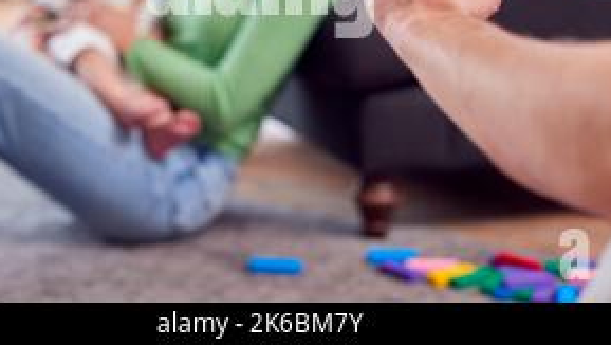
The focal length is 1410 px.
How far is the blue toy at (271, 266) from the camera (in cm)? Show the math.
Opposite edges: (245, 264), (304, 266)
True size ≈ 6.8 cm
Size in the image = √((304 − 245)² + (266 − 264)²) = 59 px
Depth = focal length × true size / size in the image = 1410 × 6.8 / 59 = 162.5 cm
